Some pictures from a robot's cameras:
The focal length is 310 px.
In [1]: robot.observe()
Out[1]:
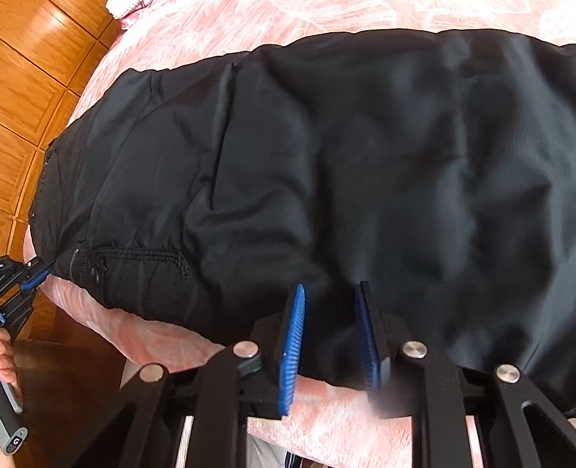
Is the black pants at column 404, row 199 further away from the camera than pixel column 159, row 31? nope
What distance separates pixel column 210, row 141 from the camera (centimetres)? 18.8 cm
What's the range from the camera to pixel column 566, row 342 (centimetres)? 7.4 cm
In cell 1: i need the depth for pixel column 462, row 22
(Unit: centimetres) 15.7 cm
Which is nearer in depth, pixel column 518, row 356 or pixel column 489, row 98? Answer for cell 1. pixel column 518, row 356
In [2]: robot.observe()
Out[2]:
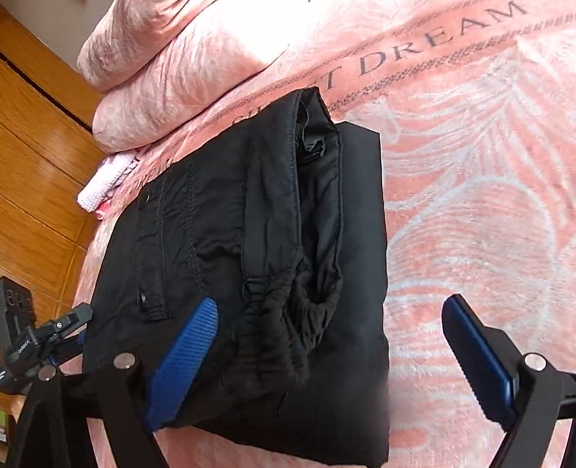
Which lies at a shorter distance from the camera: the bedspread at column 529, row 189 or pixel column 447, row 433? pixel column 447, row 433
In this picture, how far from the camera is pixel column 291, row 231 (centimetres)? 14.5 cm
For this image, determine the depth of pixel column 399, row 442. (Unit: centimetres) 11.9 cm
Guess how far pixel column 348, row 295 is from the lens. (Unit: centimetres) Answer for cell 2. 14.7 cm
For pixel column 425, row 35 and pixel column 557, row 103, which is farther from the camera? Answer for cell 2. pixel column 425, row 35
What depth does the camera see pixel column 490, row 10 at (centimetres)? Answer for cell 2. 20.0 cm
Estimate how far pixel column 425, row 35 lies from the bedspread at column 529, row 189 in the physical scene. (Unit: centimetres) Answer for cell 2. 21.9 cm
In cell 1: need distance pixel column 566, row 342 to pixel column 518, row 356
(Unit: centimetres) 2.2 cm
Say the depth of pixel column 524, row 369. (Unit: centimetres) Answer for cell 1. 8.1 cm
